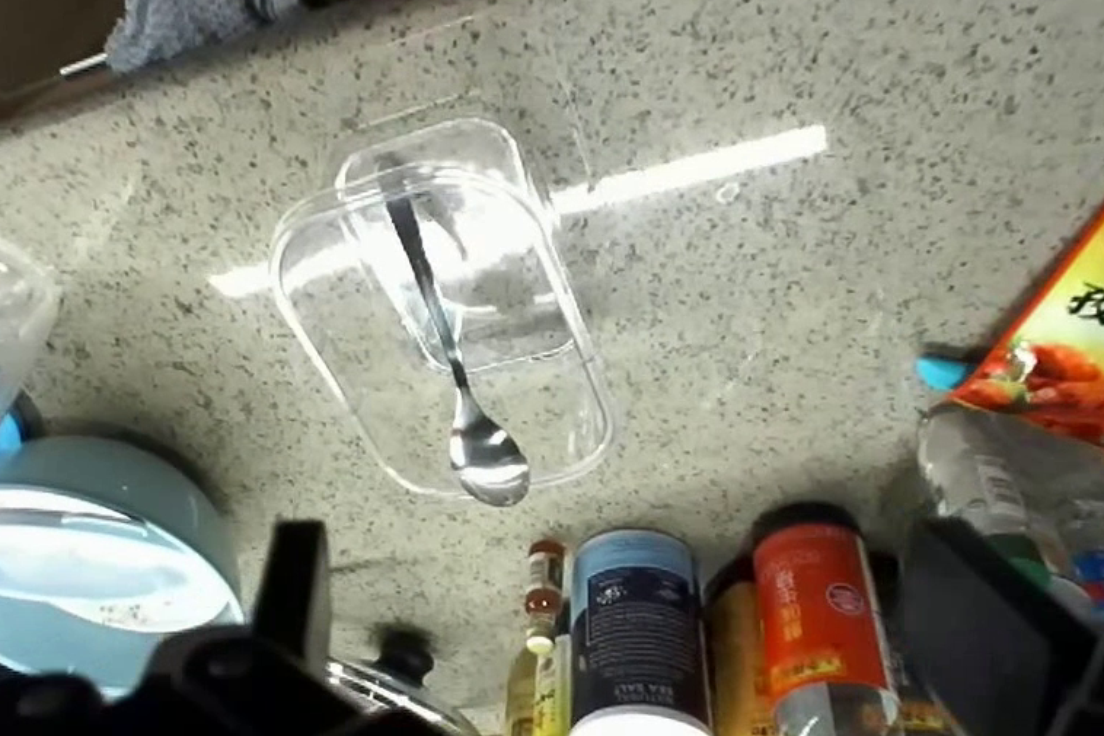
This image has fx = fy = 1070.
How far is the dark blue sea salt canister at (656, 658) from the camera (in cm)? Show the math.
Physical size ≈ 7.7 cm
Endpoints: (573, 658), (701, 658)
Size in pixels = 701 − 573 = 128 px
Distance from the camera = focal length × physical size / size in pixels = 1070 × 7.7 / 128 = 64.4 cm
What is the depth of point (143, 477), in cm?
63.8
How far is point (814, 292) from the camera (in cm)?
55.2
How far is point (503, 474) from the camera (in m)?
0.556
